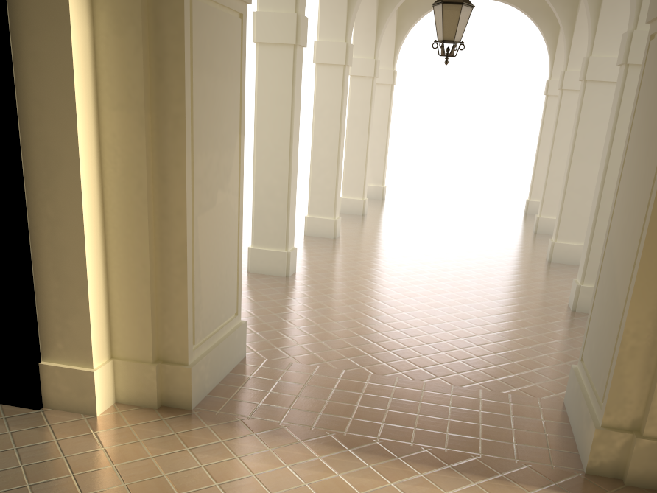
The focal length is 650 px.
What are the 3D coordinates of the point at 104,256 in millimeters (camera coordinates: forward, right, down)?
(5645, -1925, 88)

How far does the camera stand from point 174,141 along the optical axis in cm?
544

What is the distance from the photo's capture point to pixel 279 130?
1057cm

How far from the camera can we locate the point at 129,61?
5.30m

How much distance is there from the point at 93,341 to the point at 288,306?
4.03 m

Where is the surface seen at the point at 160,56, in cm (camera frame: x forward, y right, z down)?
(534, -131, -146)

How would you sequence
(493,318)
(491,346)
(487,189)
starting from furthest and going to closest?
(487,189), (493,318), (491,346)

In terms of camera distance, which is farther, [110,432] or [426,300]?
[426,300]

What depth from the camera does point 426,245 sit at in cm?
1465

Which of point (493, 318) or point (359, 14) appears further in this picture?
point (359, 14)

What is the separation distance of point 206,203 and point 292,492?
270 centimetres

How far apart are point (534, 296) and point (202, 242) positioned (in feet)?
22.1

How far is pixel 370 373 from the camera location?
699 centimetres

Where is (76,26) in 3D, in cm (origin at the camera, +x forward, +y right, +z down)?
(511, -185, -160)

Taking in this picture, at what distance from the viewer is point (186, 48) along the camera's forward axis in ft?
17.5

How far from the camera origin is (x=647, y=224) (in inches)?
188

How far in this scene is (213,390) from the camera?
6.27 meters

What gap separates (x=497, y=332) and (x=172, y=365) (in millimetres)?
4738

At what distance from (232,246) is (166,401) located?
172 cm

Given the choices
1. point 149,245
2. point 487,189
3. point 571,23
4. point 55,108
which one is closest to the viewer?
point 55,108

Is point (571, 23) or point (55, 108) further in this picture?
point (571, 23)

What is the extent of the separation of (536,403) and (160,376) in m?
3.77

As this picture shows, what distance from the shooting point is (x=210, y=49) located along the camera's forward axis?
18.9 ft
